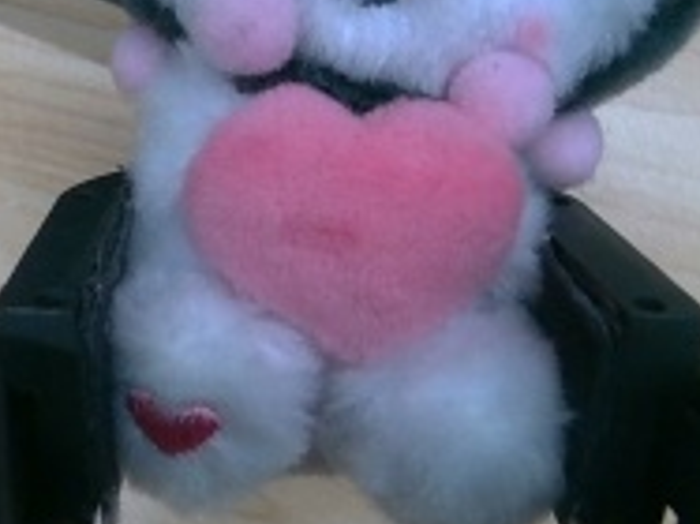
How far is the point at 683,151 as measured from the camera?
203 millimetres

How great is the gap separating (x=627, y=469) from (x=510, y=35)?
41mm

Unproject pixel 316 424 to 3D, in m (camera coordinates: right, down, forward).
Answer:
(-0.003, 0.015, 0.075)

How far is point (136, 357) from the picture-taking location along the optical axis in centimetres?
7.4

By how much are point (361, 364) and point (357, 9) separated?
0.031 metres

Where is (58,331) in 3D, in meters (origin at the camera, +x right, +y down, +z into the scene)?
(-0.026, 0.006, 0.070)

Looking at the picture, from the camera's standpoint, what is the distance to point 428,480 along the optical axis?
7.3 cm

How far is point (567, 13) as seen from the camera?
0.071 m

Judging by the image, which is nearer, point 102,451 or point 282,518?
point 102,451

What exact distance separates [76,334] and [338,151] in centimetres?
2.8

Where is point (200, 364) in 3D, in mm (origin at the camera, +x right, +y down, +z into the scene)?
(-13, 9, 70)

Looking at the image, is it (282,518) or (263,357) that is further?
(282,518)

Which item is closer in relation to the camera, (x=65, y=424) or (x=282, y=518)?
(x=65, y=424)

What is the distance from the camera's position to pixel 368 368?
7.3 centimetres

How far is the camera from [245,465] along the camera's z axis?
2.96 inches

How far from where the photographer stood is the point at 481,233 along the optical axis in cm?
7.0

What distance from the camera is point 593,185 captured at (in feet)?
0.655

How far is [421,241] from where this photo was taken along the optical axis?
68 mm

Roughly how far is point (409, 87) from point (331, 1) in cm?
1.0
